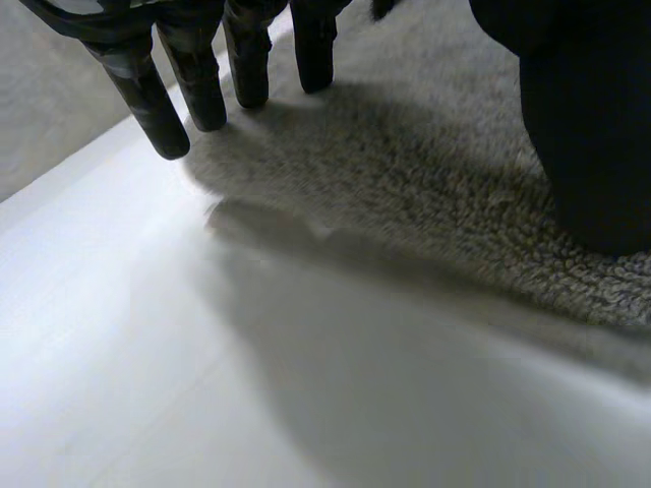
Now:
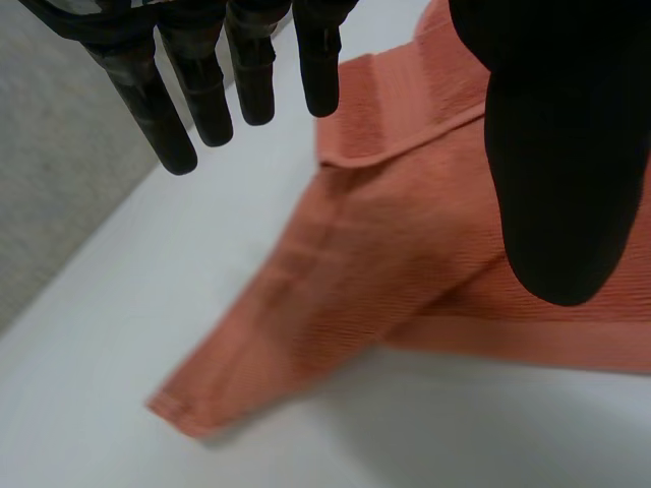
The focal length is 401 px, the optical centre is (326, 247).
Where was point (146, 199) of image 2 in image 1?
[4, 215]
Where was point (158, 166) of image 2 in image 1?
[43, 175]
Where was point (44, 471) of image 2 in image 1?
out of view
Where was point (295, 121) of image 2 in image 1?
[151, 171]
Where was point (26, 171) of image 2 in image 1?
out of view
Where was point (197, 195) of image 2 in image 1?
[33, 231]
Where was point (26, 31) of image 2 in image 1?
out of view
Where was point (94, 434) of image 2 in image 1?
out of view
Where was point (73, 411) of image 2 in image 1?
out of view
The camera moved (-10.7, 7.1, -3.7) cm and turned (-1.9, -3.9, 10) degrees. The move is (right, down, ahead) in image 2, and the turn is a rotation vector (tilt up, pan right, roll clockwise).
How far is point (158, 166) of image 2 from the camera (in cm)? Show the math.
In image 1: (43, 175)
Lens distortion: small
With the camera's turn undone = (43, 175) rotated by (1.9, 3.9, -10) degrees = (72, 211)
Disparity in x = 72 - 158 = -86 px
Pixels from centre = 72 - 326 = -254 px
Depth = (focal length * move right - pixels from centre * move ahead) / disparity = (401 * (-10.7) - (-254) * (-3.7)) / (-86) = (-4290.7 - 939.8) / (-86) = -5230.5 / (-86) = 60.8 cm
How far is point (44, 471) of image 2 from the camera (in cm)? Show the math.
In image 1: out of view, so can't triangulate
Depth by eye ~ 26.6 cm
